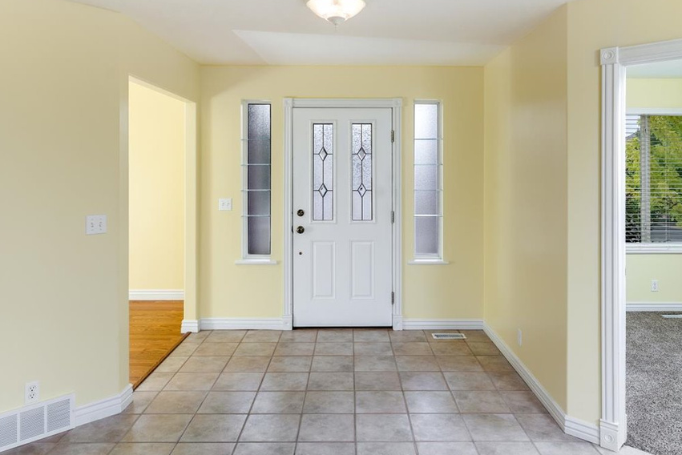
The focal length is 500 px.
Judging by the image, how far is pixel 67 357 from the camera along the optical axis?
2.97 m

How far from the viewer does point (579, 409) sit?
2.77m

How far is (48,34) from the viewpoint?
2845 millimetres

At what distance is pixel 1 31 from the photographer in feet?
8.78

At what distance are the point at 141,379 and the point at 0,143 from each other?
1.85 m

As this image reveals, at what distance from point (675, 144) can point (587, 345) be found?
3785 millimetres

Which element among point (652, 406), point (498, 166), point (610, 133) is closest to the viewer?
point (610, 133)

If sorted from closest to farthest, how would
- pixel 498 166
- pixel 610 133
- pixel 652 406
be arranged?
pixel 610 133
pixel 652 406
pixel 498 166

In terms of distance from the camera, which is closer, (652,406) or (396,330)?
(652,406)

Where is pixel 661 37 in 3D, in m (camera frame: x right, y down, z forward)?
(1.63, -0.97, 2.49)

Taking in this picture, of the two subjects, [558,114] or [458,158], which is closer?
[558,114]

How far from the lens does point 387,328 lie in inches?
190

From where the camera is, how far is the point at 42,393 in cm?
288

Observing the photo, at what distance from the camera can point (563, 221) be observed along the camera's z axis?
2.82 meters

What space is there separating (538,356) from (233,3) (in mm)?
2934

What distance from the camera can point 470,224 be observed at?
4783 millimetres

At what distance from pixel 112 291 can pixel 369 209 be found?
2412mm

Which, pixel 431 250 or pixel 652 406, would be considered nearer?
pixel 652 406

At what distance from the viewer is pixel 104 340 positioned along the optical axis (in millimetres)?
3136

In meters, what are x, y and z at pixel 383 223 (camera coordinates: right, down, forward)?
(0.41, -0.04, 4.79)

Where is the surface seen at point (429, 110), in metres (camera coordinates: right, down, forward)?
(0.86, -1.13, 4.82)

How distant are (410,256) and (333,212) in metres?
0.85

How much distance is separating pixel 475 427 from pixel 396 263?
209 cm
